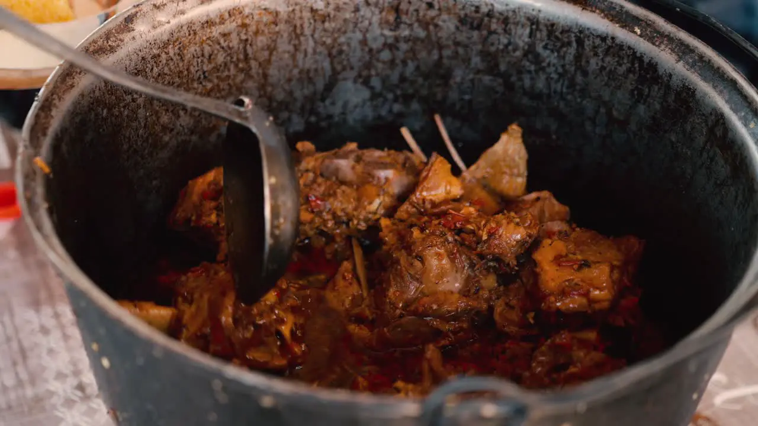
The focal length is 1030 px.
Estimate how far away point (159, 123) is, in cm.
51.5
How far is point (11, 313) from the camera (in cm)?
56.5
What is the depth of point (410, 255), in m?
0.49
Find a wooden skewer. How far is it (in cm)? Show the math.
Pixel: (449, 143)
Edges: (434, 115), (463, 170)
Span in pixels = √((463 − 434)² + (170 − 115)²) = 62 px
Actual span ≈ 3.5 cm
Depth = focal length × actual span / span in pixels = 1030 × 3.5 / 62 = 58.1 cm
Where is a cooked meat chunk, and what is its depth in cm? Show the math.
Pixel: (352, 188)
Edges: (302, 202), (420, 168)
Span in pixels = √((420 − 302)² + (202 − 168)²) = 123 px
Actual span ≈ 6.4 cm
Depth = focal length × actual span / span in pixels = 1030 × 6.4 / 123 = 53.6 cm
